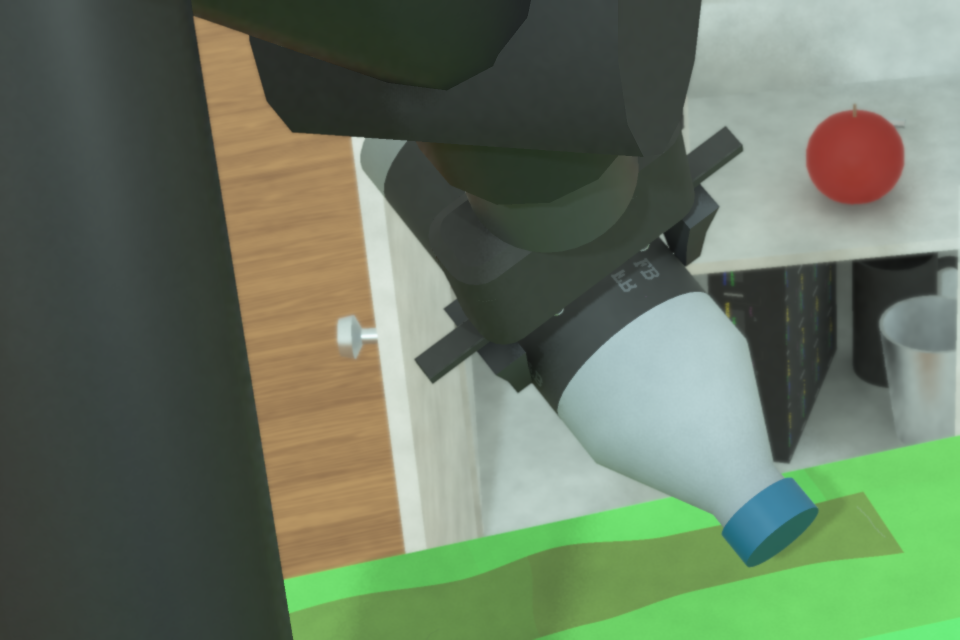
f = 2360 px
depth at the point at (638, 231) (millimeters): 727
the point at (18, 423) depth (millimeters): 414
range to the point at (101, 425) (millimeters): 416
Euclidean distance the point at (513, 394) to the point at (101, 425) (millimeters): 1647
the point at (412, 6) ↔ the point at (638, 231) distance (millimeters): 247
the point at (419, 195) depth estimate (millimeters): 809
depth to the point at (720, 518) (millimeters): 772
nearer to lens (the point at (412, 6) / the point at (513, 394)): point at (412, 6)
